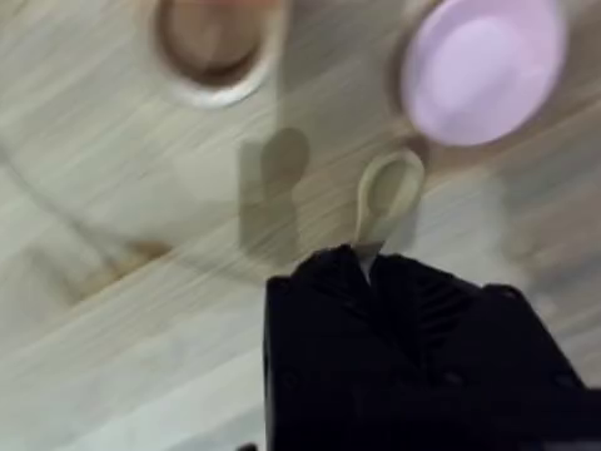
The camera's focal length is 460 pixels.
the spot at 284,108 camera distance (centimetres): 24.7
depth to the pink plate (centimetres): 24.8
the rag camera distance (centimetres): Not in frame
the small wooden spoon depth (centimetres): 19.4
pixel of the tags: Not visible
